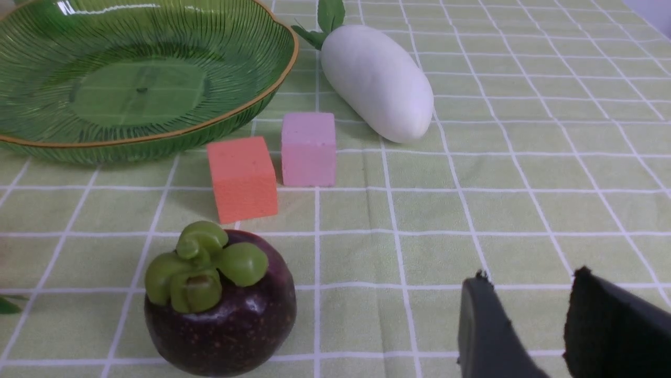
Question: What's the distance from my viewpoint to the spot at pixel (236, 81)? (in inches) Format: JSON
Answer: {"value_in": 15.6}

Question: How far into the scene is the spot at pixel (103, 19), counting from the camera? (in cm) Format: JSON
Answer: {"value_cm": 42.0}

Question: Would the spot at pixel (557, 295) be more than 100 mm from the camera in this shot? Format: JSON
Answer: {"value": true}

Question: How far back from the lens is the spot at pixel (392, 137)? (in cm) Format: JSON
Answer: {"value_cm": 33.6}

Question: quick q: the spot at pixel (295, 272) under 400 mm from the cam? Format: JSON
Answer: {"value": true}

